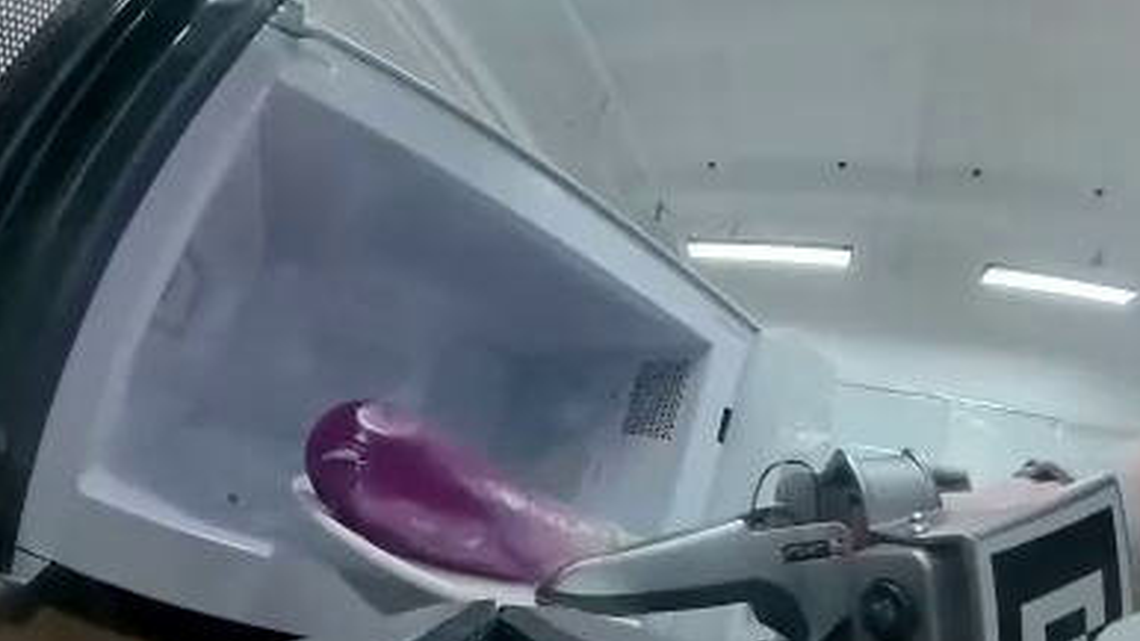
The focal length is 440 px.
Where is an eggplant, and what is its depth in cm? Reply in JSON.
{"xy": [429, 494], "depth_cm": 14.7}
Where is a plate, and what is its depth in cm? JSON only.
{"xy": [341, 530], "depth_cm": 13.2}
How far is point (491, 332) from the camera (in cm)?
43.2
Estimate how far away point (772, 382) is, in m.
0.270
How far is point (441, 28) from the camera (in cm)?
192.1
